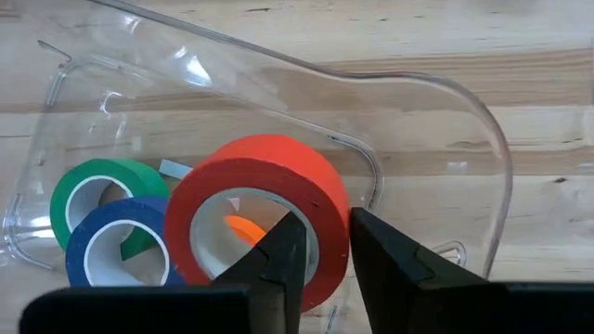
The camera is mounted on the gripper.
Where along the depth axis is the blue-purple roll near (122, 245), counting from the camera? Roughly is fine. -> 17 cm
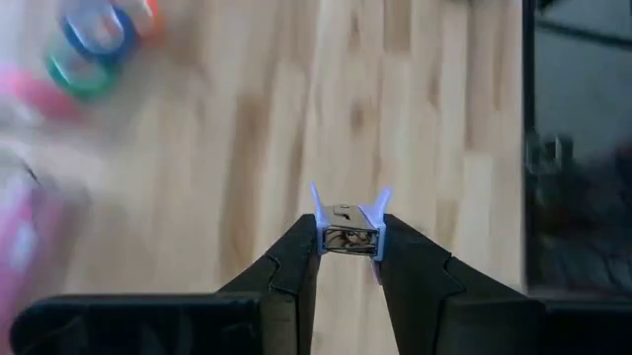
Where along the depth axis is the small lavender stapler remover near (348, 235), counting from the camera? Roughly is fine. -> 9 cm
